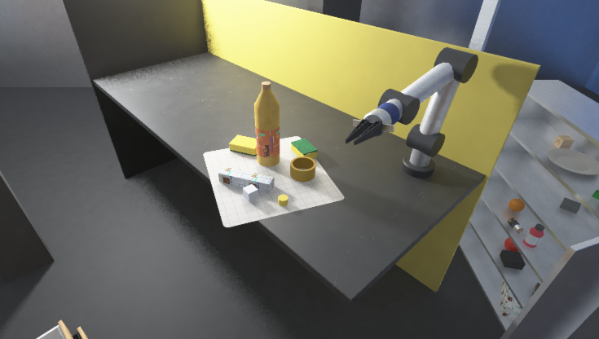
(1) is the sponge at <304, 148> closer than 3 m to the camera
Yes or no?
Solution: yes
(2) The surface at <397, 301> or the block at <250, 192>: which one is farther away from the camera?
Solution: the surface at <397, 301>
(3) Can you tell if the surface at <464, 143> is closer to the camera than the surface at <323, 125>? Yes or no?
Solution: yes
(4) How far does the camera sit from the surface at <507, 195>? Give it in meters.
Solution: ~1.73 m
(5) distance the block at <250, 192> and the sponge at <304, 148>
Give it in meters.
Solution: ~0.32 m
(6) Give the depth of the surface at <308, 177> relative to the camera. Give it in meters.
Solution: ~1.21 m
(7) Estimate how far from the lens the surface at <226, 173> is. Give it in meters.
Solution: ~1.18 m
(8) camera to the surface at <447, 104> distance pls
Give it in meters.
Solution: ~1.13 m
